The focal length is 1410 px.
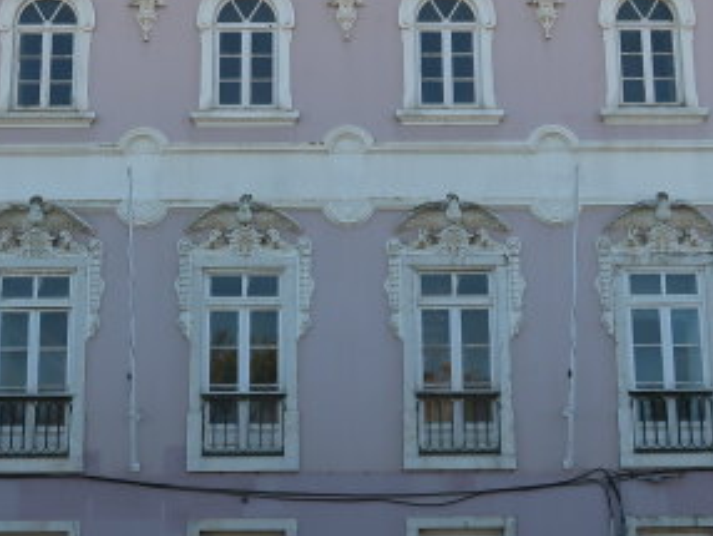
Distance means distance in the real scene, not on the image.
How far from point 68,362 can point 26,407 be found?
80 cm

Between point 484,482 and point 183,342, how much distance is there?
432cm

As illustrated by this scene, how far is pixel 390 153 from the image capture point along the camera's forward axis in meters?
19.2

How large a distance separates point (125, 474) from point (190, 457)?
86cm

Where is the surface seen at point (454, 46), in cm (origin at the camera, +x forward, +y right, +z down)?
(1987, 137, -309)

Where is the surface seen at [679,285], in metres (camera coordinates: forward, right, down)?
(19.00, 4.32, 0.24)

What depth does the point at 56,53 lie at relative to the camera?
19.7 meters

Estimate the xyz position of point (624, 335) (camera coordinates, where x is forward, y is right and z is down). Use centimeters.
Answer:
(1870, 354, 89)

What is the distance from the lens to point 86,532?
58.5 ft

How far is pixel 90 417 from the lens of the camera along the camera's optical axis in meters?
18.2

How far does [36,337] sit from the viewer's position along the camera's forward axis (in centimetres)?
1860

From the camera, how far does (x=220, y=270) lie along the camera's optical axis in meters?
18.8

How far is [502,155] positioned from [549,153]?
65 centimetres

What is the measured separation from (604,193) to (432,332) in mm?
3025

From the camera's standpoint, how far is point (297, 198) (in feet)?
62.6

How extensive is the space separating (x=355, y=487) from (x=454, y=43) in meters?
6.37

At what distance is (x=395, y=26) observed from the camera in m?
19.7

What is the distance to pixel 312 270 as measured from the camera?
18788mm
